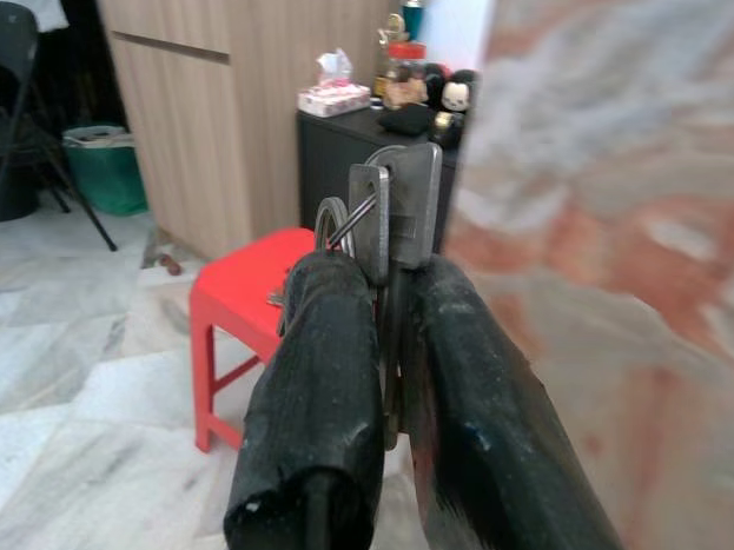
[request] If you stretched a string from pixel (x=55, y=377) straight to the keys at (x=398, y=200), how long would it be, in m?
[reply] I get 1.378 m.
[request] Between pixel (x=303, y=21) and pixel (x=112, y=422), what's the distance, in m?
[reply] Close to 1.035 m.
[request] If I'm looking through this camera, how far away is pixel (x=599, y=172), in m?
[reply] I'd say 0.213 m.
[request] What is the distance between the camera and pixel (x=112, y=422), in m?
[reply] Approximately 1.089 m.
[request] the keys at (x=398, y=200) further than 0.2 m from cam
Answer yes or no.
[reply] no
